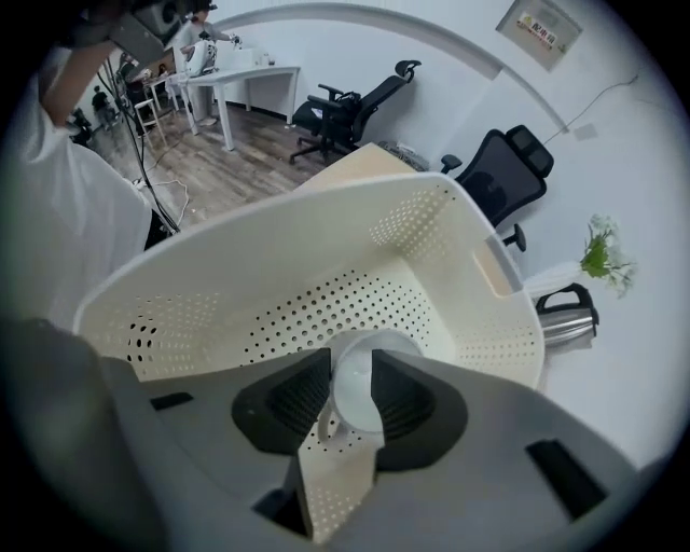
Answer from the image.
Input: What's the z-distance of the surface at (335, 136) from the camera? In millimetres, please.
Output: ~1116 mm
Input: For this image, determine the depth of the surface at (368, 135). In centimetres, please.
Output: ~144.8 cm
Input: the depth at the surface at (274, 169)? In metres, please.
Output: ~1.234 m
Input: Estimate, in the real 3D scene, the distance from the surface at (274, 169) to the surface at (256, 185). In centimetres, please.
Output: ~24.7 cm
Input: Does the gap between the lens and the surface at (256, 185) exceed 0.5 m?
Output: yep
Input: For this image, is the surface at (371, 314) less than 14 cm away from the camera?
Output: nope
